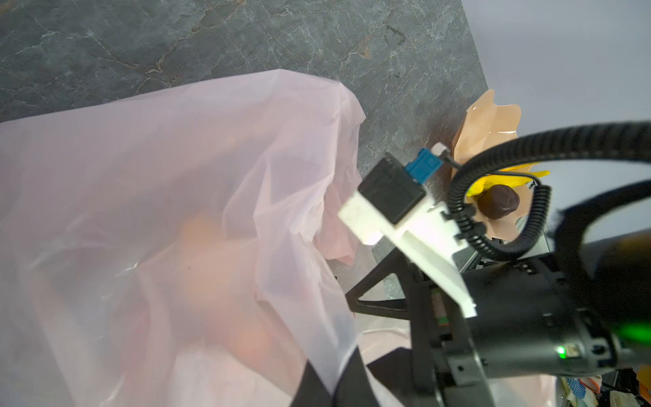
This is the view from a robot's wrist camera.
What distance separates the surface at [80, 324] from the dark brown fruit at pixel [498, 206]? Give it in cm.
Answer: 56.1 centimeters
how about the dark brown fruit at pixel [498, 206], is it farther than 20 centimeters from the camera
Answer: yes
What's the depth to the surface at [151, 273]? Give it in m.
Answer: 0.215 meters
